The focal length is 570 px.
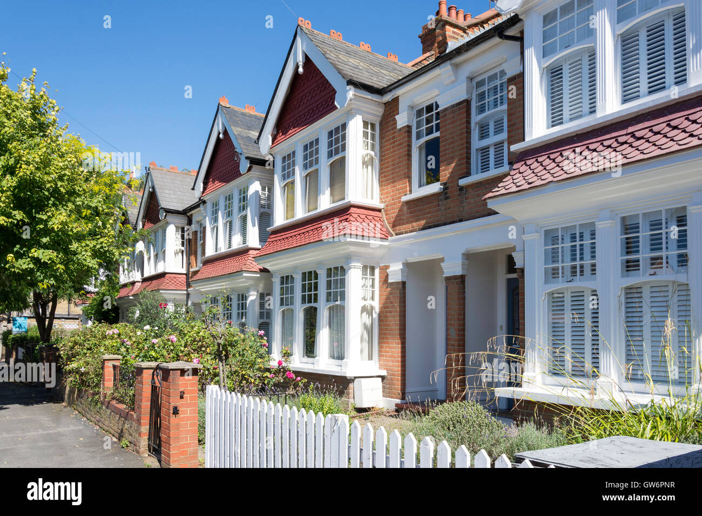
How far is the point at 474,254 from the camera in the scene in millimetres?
10609

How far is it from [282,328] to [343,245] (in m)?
4.02

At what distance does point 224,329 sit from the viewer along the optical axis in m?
11.5

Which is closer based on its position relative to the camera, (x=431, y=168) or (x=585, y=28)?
(x=585, y=28)

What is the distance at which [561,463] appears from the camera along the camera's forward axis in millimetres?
2590

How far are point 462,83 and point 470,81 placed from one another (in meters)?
0.16

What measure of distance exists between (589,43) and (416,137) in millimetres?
4622

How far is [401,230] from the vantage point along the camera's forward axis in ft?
38.7

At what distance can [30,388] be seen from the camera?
19.0m

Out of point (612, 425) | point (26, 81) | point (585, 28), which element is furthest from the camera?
point (26, 81)

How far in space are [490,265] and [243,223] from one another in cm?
965

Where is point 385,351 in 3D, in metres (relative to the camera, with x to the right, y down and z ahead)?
(0.71, 1.94, 11.87)

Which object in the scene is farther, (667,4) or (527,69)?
(527,69)

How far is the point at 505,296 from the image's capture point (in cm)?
1073

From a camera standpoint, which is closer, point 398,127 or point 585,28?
point 585,28

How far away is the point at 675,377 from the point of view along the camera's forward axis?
20.3 ft

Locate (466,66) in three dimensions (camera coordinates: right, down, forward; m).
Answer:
(2.08, -3.46, 10.32)

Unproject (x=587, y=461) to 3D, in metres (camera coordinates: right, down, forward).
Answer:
(1.06, 0.91, 2.57)

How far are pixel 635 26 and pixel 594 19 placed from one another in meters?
0.54

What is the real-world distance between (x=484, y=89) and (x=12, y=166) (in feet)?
34.2

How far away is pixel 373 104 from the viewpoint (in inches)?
484

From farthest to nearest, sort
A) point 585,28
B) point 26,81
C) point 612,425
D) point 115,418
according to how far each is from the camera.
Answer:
point 26,81
point 115,418
point 585,28
point 612,425

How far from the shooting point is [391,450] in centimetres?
398
